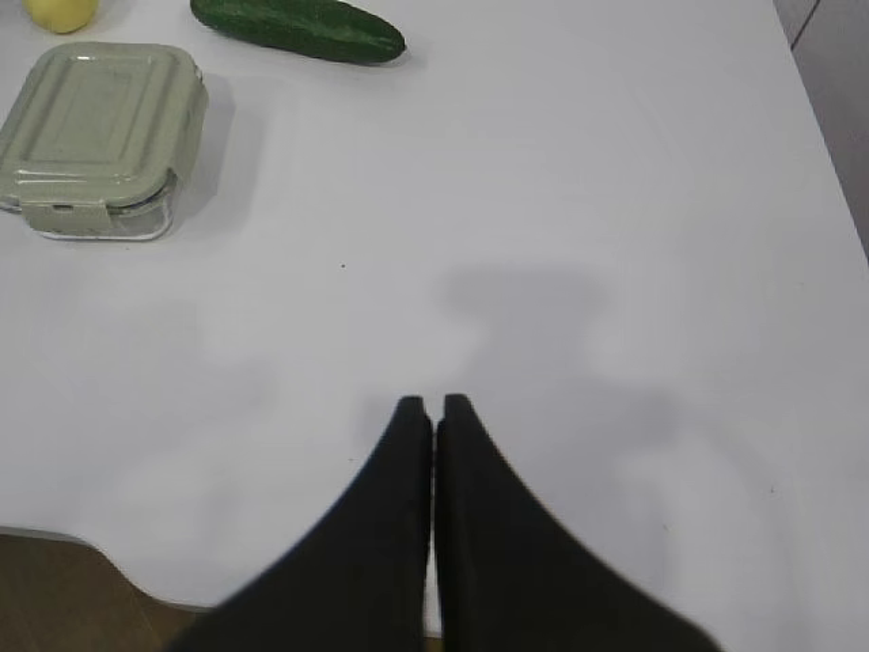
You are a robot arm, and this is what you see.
**How far laterally do the gripper fingers have to travel to be aligned with the pale green lunch box located at [101, 132]?**
Roughly 189 mm to the left.

**For the green cucumber located at [333, 30], give the up-or-down offset from the gripper's boresight in the wrist image.**
That's 51 mm up, gripper frame.

**Is the target, the green cucumber located at [333, 30], left or right of where the fingers are?**
For the green cucumber located at [333, 30], it's left.

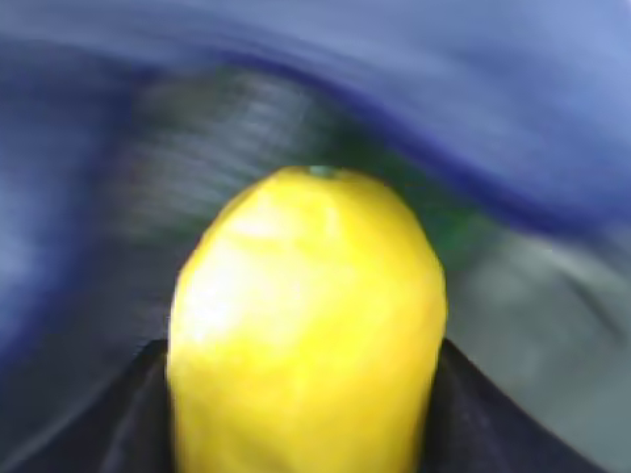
**How far laterally do the gripper fingers have to travel to be aligned with the lemon located at [306, 326]?**
Roughly 1 mm to the right.

**For the lemon located at [306, 326], give the up-or-down offset from the gripper's boresight in the wrist image.**
That's 24 mm up, gripper frame.

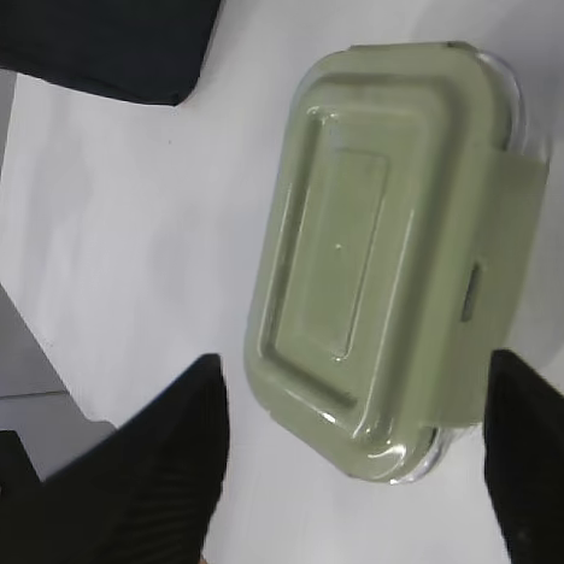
**How far laterally do the gripper fingers have to travel to be aligned with the bag located at [135, 51]?**
Roughly 133 mm to the left.

**For the bag located at [135, 51], give the up-or-down offset from the gripper's boresight in the wrist image.**
That's 41 mm up, gripper frame.

